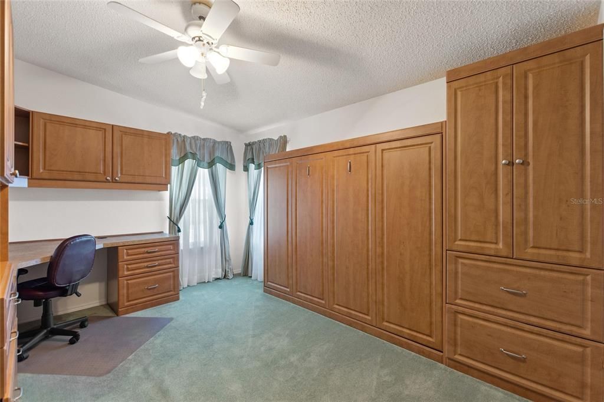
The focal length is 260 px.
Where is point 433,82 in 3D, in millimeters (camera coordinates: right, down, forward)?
(1414, -1275, 2805)

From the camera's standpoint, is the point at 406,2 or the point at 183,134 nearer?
the point at 406,2

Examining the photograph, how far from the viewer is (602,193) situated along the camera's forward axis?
4.92 feet

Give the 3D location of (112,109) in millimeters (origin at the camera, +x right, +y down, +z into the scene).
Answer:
(-2421, -1175, 3350)

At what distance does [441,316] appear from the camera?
2146 mm

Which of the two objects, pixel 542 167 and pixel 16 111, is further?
pixel 16 111

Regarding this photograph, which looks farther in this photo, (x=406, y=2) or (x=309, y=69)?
(x=309, y=69)

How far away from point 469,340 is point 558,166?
1349 mm

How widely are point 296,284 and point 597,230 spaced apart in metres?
2.69

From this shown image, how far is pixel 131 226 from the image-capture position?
3572 mm

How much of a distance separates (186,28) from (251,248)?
11.2 ft

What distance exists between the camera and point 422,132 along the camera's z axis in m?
2.25

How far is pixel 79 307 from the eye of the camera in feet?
10.3

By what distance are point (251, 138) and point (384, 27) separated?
326 cm

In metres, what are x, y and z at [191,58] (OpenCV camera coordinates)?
(-0.82, -1.06, 1.95)

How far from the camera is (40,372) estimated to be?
1.97m

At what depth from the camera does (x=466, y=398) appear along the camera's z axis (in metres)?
1.75

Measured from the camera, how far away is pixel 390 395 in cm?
178

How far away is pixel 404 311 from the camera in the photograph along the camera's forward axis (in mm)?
2369

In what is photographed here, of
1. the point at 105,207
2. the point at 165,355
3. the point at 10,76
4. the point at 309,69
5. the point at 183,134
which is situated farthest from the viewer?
the point at 183,134

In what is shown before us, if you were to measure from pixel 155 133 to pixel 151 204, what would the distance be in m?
1.02

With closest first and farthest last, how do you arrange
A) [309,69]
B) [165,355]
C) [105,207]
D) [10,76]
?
[10,76] < [165,355] < [309,69] < [105,207]

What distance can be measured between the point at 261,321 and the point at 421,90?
10.2 feet
